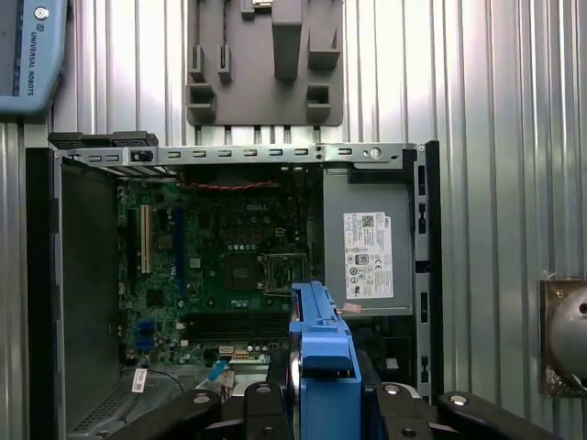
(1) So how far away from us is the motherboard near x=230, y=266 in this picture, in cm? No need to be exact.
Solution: Around 46cm.
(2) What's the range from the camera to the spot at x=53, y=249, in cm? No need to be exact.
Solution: Its depth is about 31cm.
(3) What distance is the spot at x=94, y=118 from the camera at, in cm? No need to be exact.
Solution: About 49cm from the camera.
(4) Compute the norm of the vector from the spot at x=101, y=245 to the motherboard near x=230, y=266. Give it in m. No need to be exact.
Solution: roughly 0.15m
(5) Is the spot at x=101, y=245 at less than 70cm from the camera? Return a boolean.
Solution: True
